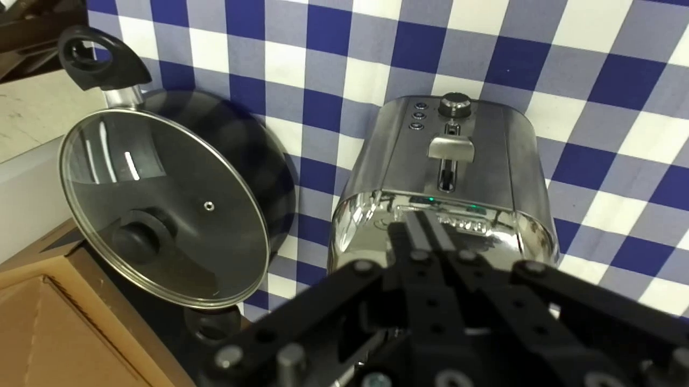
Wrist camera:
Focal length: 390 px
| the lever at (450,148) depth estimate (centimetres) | 25.2 |
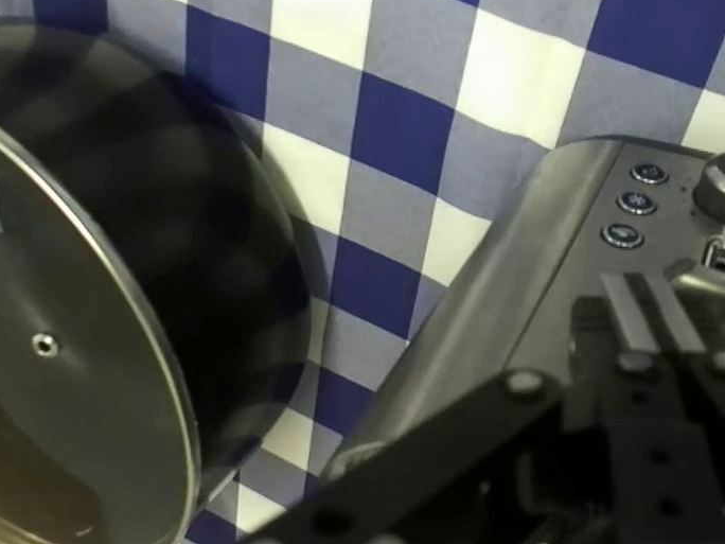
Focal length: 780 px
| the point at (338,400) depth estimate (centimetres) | 42.7 |
